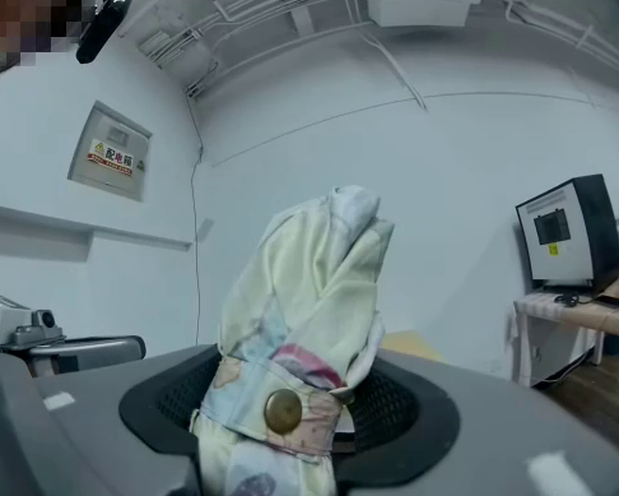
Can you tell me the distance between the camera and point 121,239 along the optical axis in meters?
0.74

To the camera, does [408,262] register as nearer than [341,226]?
No

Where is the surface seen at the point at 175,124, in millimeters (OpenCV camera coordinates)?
(-1050, -1017, 1168)

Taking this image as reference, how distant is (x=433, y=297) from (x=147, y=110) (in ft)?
7.22

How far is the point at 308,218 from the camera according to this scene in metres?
0.10

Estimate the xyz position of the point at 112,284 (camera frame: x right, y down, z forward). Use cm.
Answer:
(-96.7, 18.2, 65.4)

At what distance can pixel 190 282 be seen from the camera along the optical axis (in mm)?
1143

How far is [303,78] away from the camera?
4.183 ft

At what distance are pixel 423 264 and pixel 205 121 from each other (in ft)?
6.77

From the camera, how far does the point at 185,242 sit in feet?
3.73

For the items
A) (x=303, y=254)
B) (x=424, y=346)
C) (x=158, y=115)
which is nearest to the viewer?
(x=303, y=254)

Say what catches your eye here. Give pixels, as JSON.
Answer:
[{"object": "umbrella", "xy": [299, 352]}]

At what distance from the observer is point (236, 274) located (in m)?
1.21

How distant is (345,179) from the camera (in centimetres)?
112.6

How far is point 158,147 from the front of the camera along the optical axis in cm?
101.0

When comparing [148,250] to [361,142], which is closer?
[148,250]

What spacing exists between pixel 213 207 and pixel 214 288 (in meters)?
0.61

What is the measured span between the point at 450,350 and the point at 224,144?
2065 mm
